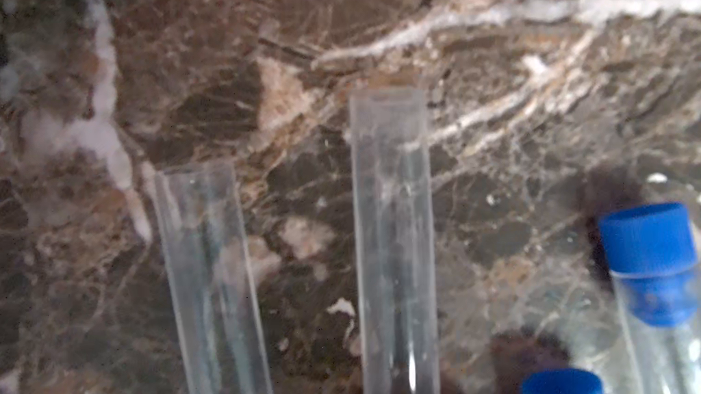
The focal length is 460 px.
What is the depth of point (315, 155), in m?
0.098
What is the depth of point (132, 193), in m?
0.099
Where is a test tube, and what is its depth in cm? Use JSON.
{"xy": [387, 111], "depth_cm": 9.8}
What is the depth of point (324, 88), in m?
0.099
